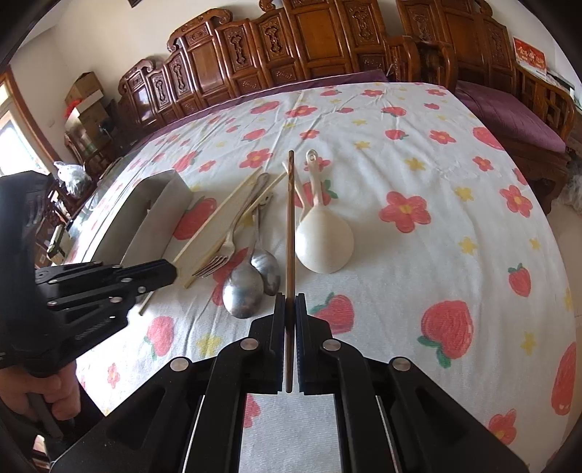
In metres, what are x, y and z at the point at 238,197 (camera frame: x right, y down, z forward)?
(-0.070, -0.066, 0.293)

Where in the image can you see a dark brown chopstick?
(290, 218)

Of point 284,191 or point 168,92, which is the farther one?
point 168,92

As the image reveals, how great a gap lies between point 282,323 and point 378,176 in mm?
221

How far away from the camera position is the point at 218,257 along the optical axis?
24.2cm

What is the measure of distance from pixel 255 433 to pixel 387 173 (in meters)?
0.302

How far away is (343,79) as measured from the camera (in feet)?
2.701

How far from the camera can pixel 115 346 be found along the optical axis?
0.211 metres

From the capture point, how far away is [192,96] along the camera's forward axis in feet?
3.843

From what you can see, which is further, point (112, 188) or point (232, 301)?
point (112, 188)

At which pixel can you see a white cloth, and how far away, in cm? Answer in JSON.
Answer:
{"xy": [418, 182], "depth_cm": 22.5}

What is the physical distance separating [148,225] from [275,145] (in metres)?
0.238

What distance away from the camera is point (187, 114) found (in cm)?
128.2

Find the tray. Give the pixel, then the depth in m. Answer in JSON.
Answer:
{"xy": [160, 204], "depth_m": 0.270}

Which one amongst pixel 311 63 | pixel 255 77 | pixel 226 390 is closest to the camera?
pixel 226 390

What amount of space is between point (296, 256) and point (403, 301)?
108 mm

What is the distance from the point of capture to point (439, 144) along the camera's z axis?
0.254 m

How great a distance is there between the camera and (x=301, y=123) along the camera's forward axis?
15.01 inches

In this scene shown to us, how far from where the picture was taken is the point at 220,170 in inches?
14.11

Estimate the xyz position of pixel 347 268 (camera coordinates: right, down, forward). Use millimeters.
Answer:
(51, 20, 193)
